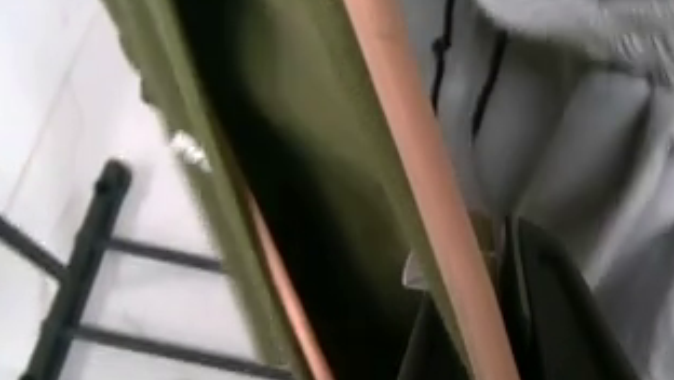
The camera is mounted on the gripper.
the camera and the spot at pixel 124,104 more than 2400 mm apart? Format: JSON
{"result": false}
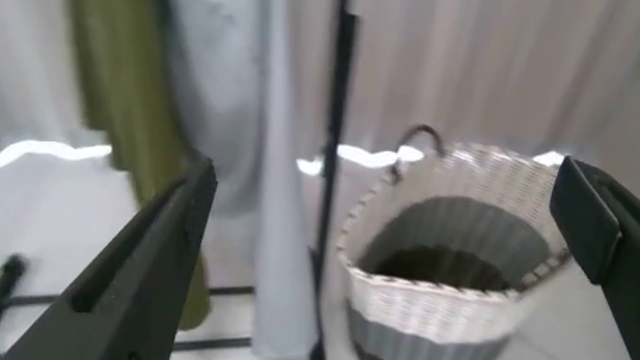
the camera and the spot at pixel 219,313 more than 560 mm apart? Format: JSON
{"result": true}
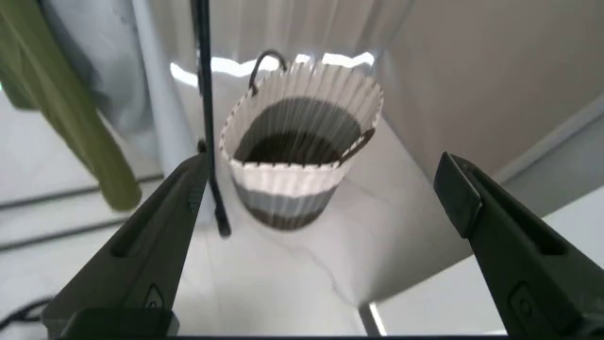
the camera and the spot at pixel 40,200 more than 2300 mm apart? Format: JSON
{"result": false}
